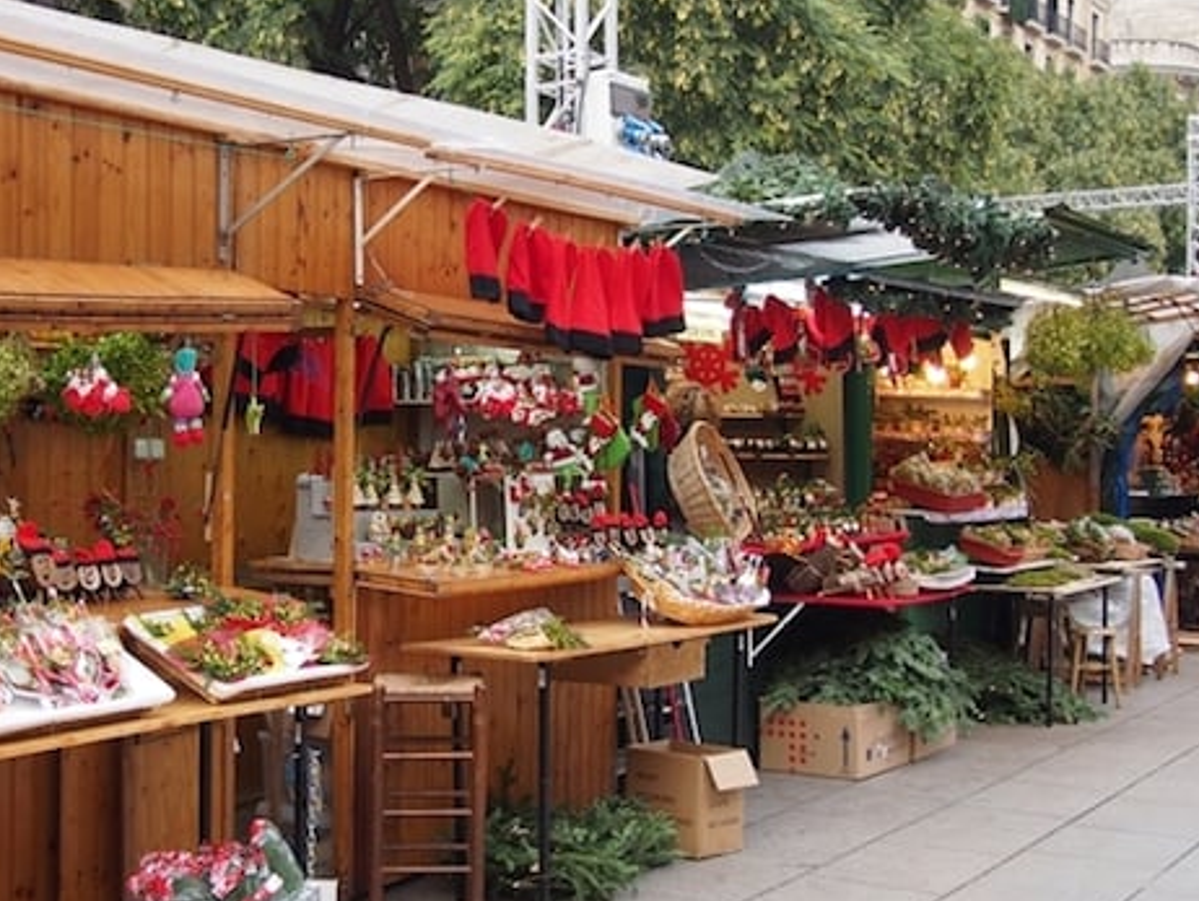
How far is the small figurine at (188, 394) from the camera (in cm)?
593.0
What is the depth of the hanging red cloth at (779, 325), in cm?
963.3
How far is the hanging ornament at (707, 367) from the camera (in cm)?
944.5
